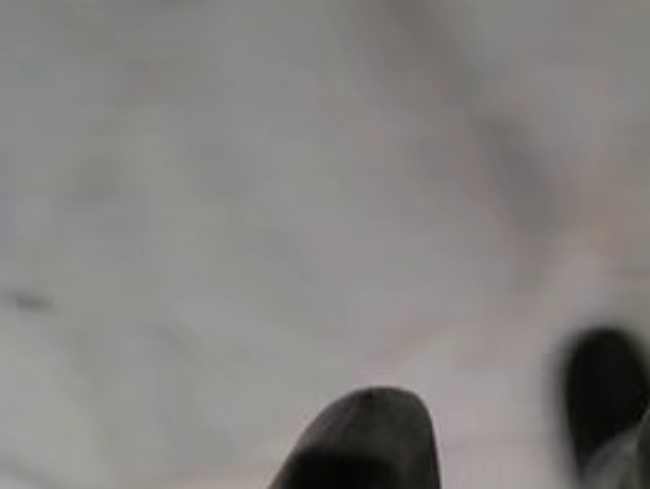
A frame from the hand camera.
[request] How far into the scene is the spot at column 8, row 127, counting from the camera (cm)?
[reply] 80.8 centimetres
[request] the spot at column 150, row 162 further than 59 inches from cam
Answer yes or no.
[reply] no
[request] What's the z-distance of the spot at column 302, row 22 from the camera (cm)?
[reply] 74.8 centimetres
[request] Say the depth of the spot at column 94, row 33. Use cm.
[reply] 79.5 centimetres
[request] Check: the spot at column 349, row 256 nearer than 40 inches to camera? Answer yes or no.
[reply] yes
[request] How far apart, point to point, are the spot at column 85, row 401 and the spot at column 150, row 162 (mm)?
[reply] 191 millimetres
